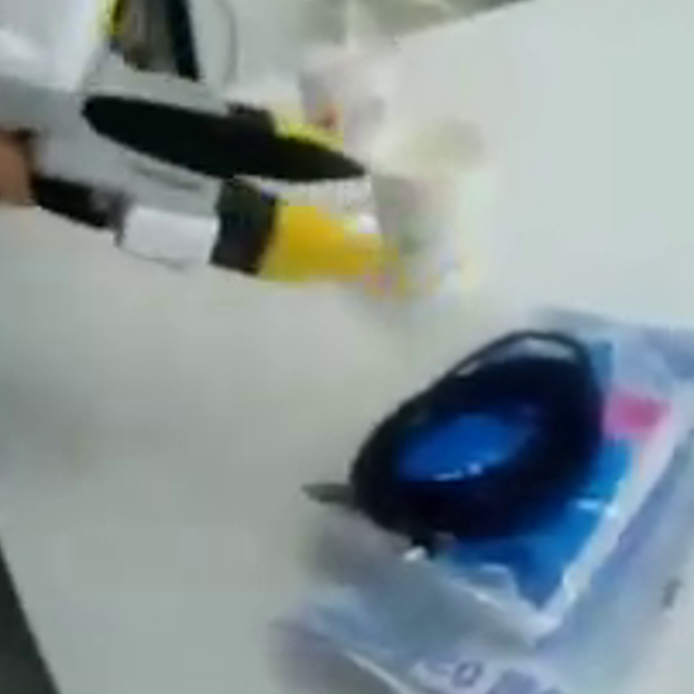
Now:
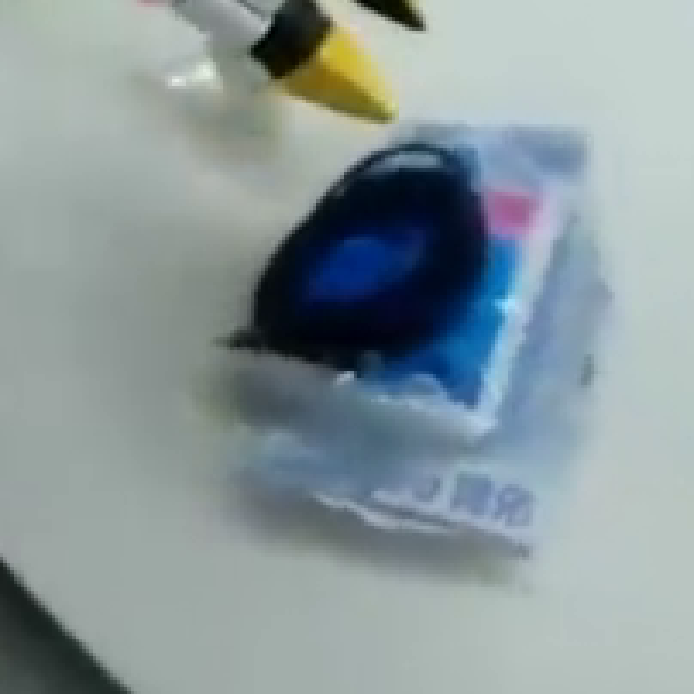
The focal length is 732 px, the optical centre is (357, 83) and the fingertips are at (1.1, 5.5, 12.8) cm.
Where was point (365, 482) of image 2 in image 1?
[407, 656]
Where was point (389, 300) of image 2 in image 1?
[483, 483]
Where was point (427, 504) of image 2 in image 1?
[462, 690]
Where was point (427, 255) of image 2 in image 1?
[534, 445]
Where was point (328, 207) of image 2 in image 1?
[449, 383]
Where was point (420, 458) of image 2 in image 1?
[471, 645]
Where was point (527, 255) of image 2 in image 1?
[640, 462]
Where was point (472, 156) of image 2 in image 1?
[606, 352]
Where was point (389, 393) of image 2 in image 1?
[458, 576]
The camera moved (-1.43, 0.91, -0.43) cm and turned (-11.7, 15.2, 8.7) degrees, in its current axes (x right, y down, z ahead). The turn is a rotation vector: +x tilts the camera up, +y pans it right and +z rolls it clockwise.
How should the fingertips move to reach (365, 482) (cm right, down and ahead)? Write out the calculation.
Same point in image 1: (407, 656)
Lens distortion: too large to triangulate
Depth by eye ≈ 21.8 cm
Right of the camera ≈ 0.3 cm
Down from the camera ≈ 13.3 cm
From the fingertips = (right, down, depth) - fingertips = (0.3, 13.3, 21.8) - (1.1, 5.5, 12.8) = (-0.8, 7.8, 9.0) cm
If I closed now, would that point be between the fingertips? no
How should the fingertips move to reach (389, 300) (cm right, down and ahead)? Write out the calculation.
Same point in image 1: (483, 483)
Lens distortion: too large to triangulate
Depth by eye ≈ 25.6 cm
Right of the camera ≈ 1.2 cm
Down from the camera ≈ 7.8 cm
From the fingertips = (right, down, depth) - fingertips = (1.2, 7.8, 25.6) - (1.1, 5.5, 12.8) = (0.1, 2.3, 12.8) cm
If I closed now, would that point be between the fingertips? no
